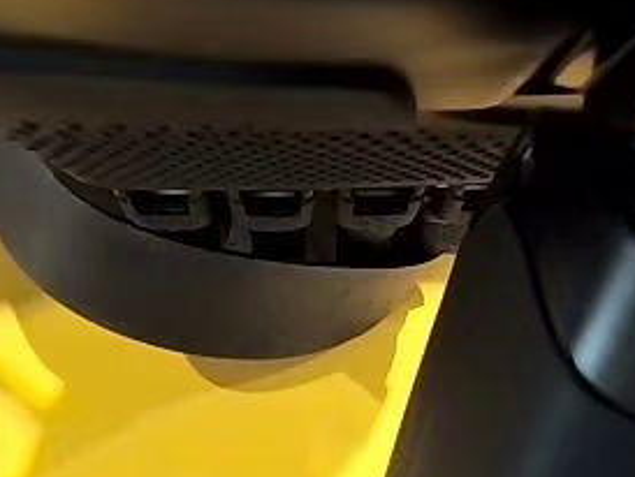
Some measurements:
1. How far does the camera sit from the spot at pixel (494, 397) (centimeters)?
5.3
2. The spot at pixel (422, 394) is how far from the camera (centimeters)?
6.3
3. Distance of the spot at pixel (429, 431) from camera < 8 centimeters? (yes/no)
yes
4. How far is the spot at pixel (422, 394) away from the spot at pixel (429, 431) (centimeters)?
0.4
